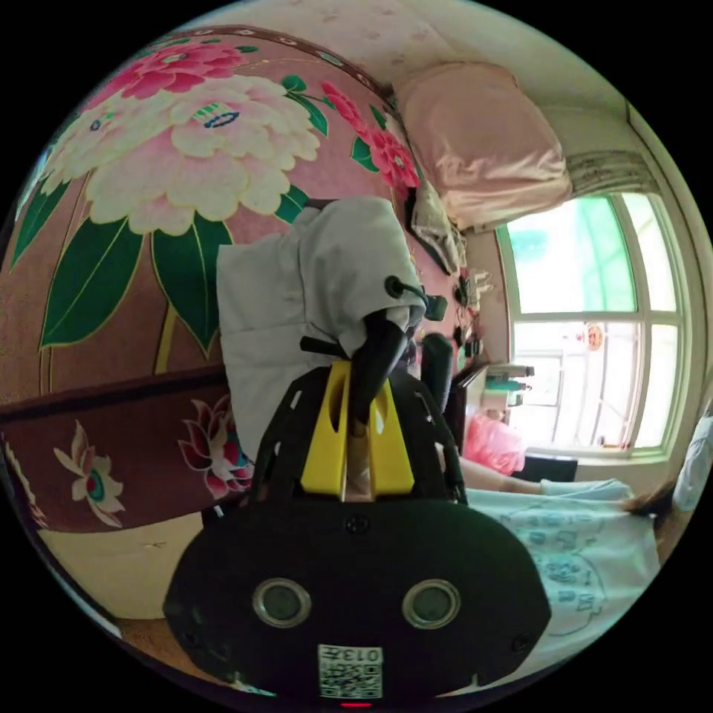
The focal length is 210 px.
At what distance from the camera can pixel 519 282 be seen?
4.112 feet

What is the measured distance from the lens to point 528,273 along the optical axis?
3.957 ft

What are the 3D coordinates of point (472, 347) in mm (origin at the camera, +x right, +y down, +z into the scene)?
(716, -102, 1205)

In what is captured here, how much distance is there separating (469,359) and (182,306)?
4.627 ft

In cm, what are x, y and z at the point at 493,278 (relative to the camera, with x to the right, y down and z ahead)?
(96.9, -60.8, 125.7)

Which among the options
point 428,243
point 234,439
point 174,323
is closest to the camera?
point 174,323

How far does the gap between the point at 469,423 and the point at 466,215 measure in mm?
1249

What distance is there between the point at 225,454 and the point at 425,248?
946 mm

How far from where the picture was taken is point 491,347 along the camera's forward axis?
1.342 m

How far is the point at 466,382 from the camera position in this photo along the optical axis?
90.9cm

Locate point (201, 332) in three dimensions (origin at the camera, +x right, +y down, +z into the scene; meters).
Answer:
(-0.221, -0.044, 0.243)

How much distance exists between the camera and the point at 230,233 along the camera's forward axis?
0.263m

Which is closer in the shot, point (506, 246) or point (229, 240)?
point (229, 240)

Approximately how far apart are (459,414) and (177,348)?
3.204 feet

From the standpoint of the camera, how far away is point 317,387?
0.327ft

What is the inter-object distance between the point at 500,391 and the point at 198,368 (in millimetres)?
1434

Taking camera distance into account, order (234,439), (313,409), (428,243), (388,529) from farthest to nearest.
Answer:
(428,243)
(234,439)
(313,409)
(388,529)

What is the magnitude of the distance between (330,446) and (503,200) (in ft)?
4.944

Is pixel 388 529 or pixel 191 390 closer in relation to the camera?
pixel 388 529

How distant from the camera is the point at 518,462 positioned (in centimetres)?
80.4

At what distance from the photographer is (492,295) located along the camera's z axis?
1280mm

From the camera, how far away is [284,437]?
7.6cm
